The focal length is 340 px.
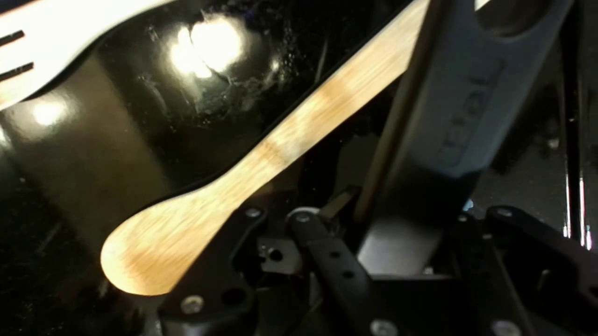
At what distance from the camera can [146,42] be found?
0.583 ft

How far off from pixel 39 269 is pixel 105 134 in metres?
0.116

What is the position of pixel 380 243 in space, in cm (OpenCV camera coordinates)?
(2.6, 2.5, 11.3)

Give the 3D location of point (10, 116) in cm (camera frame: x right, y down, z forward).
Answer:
(-16.1, -2.9, 19.0)

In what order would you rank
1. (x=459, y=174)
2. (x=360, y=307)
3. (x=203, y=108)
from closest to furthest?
(x=360, y=307), (x=459, y=174), (x=203, y=108)

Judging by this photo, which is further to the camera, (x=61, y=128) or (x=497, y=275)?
(x=61, y=128)

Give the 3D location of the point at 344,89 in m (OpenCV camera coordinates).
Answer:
(0.023, -0.042, 0.182)

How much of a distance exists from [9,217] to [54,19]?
13.2cm

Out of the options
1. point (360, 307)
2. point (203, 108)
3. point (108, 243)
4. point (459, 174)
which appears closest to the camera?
point (360, 307)

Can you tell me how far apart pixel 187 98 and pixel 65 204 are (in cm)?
10.7

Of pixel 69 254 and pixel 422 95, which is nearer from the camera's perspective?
pixel 422 95

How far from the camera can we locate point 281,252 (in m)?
0.112

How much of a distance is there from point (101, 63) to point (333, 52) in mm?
123

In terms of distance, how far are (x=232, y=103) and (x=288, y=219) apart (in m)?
0.097

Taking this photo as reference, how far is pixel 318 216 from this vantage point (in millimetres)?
129

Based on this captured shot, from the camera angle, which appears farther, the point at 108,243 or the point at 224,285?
the point at 108,243

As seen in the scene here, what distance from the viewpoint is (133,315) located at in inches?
10.01

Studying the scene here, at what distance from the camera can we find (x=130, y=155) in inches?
7.98

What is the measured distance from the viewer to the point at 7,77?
173 mm

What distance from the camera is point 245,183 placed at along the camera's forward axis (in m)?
0.204

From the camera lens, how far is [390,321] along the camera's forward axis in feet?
0.230

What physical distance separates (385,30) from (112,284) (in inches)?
9.52

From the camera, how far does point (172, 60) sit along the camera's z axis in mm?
182
